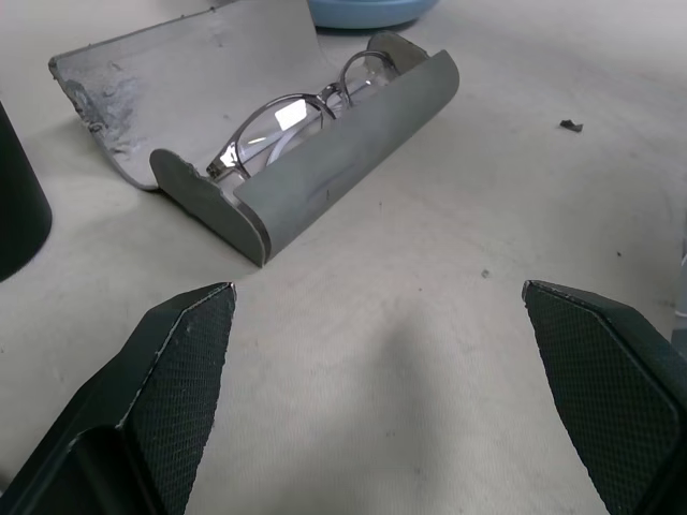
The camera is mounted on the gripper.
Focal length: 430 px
| depth to pixel (359, 490) | 11.1 cm |
| distance from camera to pixel (278, 481) | 11.0 cm |
| pixel (471, 339) distance from lens | 14.4 cm |
| pixel (306, 102) depth | 18.7 cm |
| pixel (318, 388)-pixel (369, 137) closer to camera | pixel (318, 388) |
| camera depth of pixel (205, 166) | 18.7 cm |
